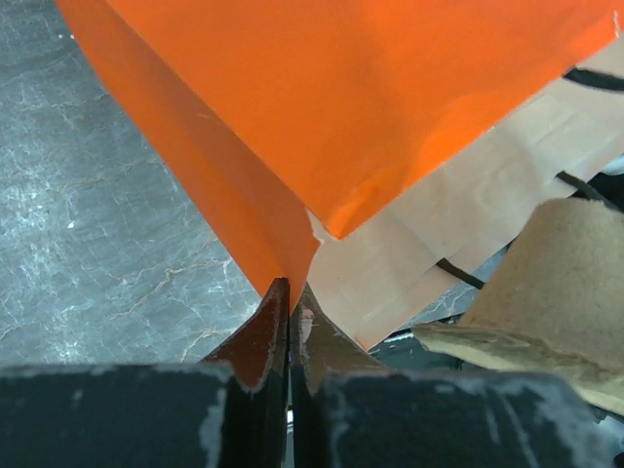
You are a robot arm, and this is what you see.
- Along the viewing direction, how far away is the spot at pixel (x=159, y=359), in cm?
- 35.3cm or so.
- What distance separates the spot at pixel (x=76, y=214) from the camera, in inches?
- 12.0in from the camera.
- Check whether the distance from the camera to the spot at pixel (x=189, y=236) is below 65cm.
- yes
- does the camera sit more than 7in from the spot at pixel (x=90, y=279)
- yes
